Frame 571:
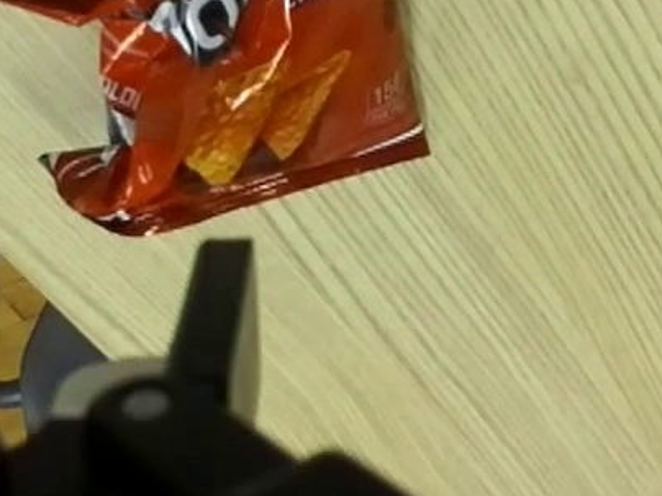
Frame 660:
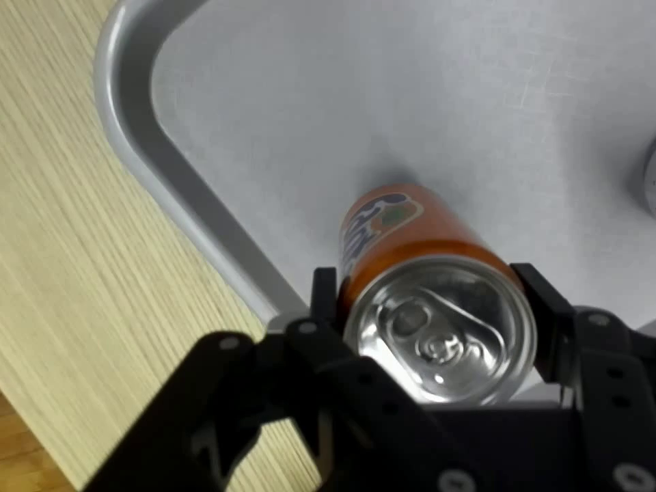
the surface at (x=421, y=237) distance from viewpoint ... 15 cm.
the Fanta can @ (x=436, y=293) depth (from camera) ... 14 cm.
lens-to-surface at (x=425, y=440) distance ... 8 cm.
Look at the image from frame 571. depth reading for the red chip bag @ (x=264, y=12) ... 31 cm.
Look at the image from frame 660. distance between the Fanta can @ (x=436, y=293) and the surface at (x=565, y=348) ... 3 cm.
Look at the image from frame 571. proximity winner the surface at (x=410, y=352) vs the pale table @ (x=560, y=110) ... The pale table @ (x=560, y=110).
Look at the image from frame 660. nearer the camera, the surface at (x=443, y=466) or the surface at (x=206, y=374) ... The surface at (x=443, y=466).
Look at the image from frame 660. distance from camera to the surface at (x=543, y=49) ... 23 cm.
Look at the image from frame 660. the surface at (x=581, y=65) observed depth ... 23 cm.
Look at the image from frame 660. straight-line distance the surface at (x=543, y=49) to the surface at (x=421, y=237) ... 14 cm.
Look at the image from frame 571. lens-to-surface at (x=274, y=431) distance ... 51 cm.
